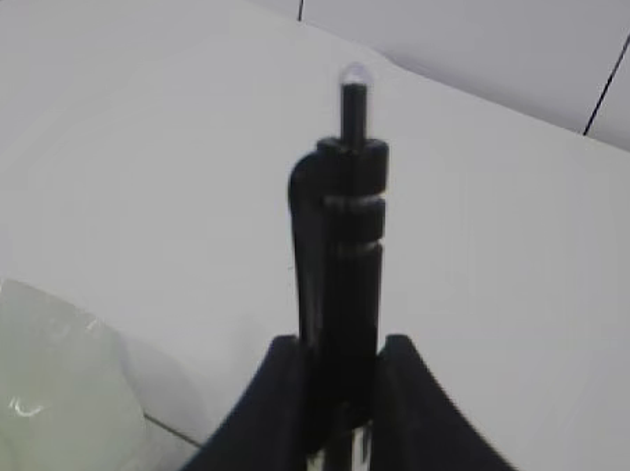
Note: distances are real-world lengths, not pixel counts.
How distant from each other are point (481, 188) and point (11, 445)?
46.8 centimetres

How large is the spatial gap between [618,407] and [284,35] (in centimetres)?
60.5

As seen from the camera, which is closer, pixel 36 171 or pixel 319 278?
pixel 319 278

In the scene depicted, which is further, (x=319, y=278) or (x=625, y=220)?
(x=625, y=220)

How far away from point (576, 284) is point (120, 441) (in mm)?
398

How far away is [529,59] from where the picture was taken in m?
0.788

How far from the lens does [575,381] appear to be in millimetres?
502

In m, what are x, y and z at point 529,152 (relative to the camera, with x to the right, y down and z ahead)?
(0.236, -0.092, 0.743)

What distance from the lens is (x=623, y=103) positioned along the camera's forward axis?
0.763 metres

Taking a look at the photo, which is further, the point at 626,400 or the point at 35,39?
the point at 35,39

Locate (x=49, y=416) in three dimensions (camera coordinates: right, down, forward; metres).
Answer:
(-0.155, 0.105, 0.413)

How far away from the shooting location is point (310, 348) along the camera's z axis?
111mm

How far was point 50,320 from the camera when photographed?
16.61 inches

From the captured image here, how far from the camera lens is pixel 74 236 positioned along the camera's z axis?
54.8 centimetres

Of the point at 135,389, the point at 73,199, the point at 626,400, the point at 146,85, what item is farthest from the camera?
the point at 146,85

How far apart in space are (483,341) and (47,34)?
0.598 m

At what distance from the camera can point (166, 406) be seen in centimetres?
44.3

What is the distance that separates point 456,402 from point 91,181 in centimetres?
35.9

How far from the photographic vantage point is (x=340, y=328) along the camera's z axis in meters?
0.108

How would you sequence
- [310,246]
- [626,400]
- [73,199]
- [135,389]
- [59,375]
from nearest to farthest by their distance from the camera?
[310,246] → [59,375] → [135,389] → [626,400] → [73,199]

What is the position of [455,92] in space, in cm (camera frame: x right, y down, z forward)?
(17.3, -17.6, 82.8)

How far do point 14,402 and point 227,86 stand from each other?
439 millimetres

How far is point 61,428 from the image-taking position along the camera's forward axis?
0.404 meters
